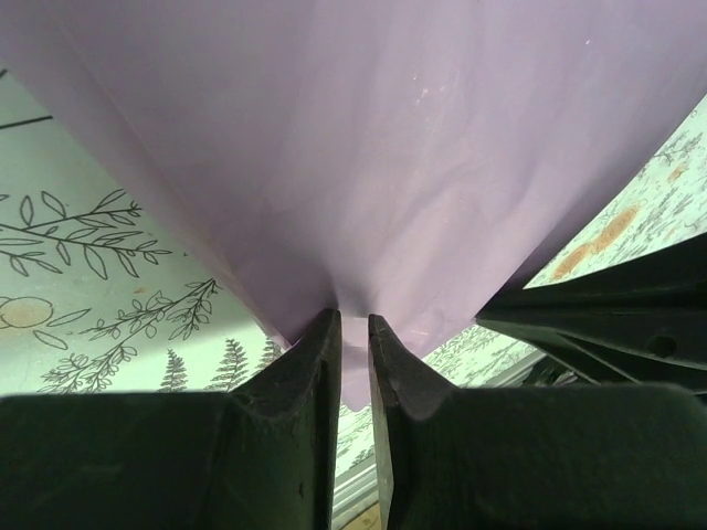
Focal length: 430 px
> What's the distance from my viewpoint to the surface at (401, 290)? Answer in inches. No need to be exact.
Close to 7 in.
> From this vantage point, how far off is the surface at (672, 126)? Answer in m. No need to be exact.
Somewhere near 0.22 m.
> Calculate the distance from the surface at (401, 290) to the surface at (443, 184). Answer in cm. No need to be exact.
I get 5 cm.
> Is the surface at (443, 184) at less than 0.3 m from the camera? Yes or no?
Yes.
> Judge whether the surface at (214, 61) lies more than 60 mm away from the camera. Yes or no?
Yes.
